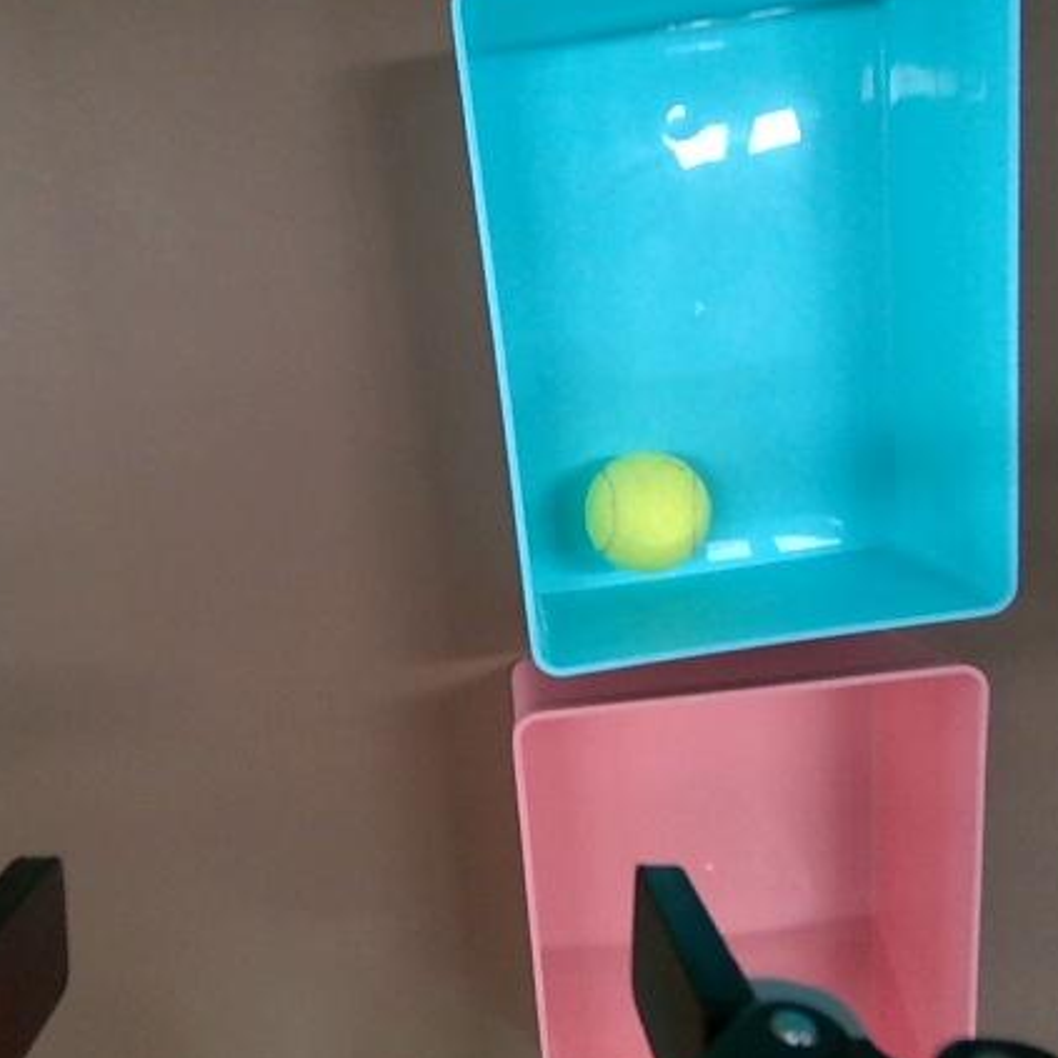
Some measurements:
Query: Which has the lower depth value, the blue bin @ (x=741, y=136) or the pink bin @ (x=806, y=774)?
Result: The blue bin.
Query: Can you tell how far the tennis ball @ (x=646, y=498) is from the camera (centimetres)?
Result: 51.5 centimetres.
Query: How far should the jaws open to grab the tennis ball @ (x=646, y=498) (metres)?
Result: 0.066 metres.
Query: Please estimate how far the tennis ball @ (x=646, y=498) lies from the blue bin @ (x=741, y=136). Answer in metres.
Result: 0.202 metres.
